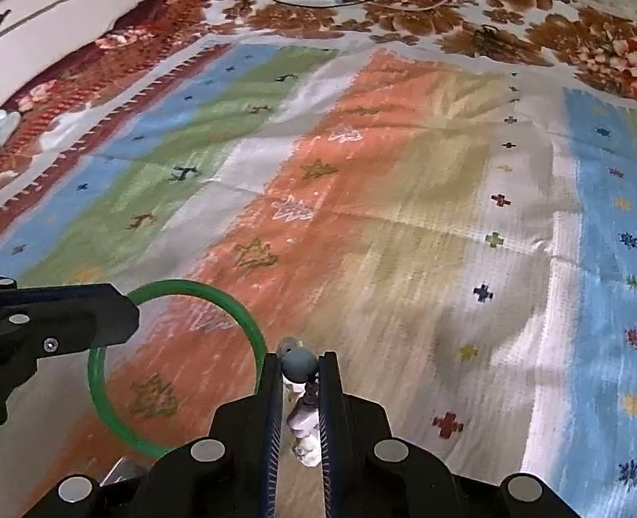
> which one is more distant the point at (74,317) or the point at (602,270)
the point at (602,270)
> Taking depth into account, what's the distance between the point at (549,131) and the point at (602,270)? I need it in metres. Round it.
0.24 m
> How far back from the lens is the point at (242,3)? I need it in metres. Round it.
0.91 m
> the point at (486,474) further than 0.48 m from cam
no
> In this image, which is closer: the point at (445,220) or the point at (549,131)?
the point at (445,220)
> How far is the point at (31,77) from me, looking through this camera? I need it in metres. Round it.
0.79 m
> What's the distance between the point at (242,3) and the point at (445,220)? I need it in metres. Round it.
0.85 m
